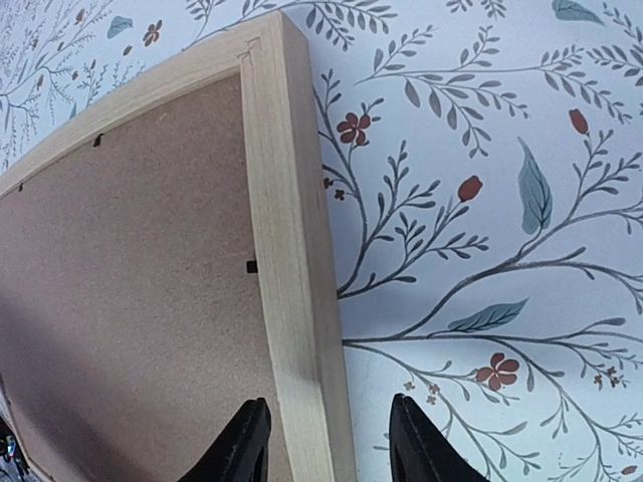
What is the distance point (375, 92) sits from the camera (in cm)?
12.0

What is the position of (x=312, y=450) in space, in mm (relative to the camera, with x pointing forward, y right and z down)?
(111, -4, 78)

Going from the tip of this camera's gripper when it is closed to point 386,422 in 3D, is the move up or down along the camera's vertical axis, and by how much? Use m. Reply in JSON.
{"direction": "down", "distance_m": 0.023}

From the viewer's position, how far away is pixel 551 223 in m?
0.10

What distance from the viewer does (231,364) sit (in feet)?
0.42

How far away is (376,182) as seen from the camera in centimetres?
12.2

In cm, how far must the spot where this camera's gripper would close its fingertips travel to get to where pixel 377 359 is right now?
3.8

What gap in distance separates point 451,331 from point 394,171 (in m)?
0.06

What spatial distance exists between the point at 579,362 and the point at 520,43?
12.1 cm

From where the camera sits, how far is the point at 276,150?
109 millimetres

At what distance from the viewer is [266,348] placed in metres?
0.12

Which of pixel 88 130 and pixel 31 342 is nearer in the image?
pixel 88 130

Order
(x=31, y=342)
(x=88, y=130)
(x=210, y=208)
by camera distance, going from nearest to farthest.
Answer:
(x=210, y=208)
(x=88, y=130)
(x=31, y=342)

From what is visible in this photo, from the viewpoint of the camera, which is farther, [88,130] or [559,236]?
[88,130]

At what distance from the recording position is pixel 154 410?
0.485 ft

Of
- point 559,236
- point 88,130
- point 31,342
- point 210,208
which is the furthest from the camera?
point 31,342

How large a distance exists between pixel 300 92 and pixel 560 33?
0.10 m

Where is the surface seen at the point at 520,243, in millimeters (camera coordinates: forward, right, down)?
(105, 68, 1)

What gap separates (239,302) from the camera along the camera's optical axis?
0.12 m

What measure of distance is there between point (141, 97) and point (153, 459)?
7.69 inches

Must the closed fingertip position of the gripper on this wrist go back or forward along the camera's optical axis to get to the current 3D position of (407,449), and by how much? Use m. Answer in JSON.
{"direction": "back", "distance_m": 0.021}

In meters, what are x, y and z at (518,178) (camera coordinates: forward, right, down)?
(0.104, 0.068, -0.021)

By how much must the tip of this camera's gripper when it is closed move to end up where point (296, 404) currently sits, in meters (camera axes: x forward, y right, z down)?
(0.018, -0.011, 0.006)

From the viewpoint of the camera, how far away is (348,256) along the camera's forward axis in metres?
0.13

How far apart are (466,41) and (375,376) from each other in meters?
0.13

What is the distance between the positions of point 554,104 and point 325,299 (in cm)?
10.9

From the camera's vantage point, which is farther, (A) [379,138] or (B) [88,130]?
(B) [88,130]
